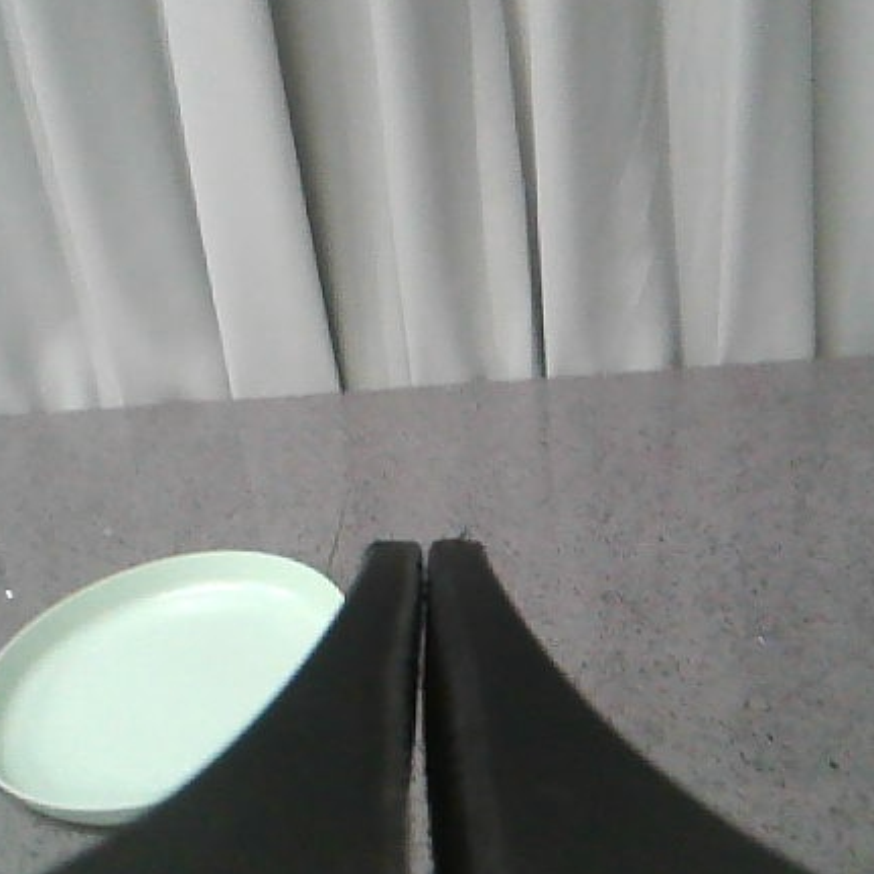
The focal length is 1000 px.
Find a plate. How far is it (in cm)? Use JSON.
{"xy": [134, 688], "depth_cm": 49.0}
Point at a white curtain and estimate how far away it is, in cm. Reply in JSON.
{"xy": [428, 132], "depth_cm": 77.2}
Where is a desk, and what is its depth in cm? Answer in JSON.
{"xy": [793, 578], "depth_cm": 52.4}
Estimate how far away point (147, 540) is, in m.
0.610
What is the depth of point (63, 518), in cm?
65.0
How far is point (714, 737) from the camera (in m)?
0.423
